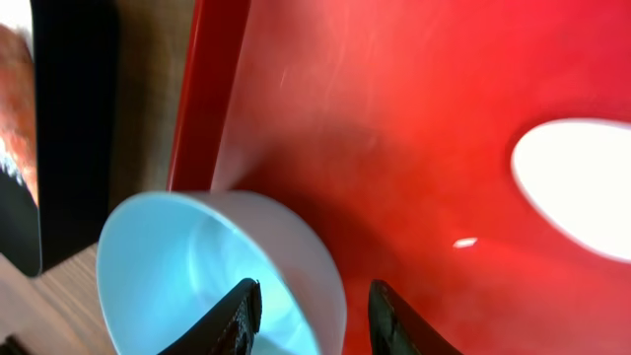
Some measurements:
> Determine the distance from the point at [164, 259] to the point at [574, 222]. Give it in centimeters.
about 16.5 centimeters
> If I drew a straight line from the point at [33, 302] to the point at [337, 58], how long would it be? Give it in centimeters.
about 39.7 centimeters
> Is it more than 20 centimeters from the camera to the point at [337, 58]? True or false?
false
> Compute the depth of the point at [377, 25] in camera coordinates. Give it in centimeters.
about 11.4 centimeters
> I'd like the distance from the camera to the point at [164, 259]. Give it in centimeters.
about 15.7 centimeters
